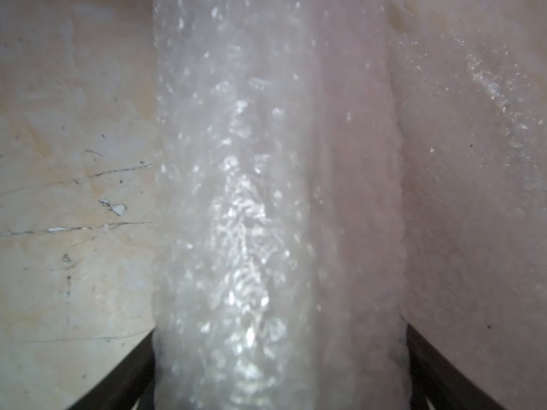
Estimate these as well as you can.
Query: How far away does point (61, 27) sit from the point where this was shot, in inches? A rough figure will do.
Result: The depth is 6 in.
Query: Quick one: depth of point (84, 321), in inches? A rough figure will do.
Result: I'd estimate 5 in.
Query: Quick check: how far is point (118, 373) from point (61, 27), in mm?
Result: Approximately 195 mm.
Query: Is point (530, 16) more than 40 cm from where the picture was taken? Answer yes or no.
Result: no
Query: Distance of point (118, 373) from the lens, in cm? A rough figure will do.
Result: About 7 cm from the camera.
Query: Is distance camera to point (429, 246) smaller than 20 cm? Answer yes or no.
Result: yes
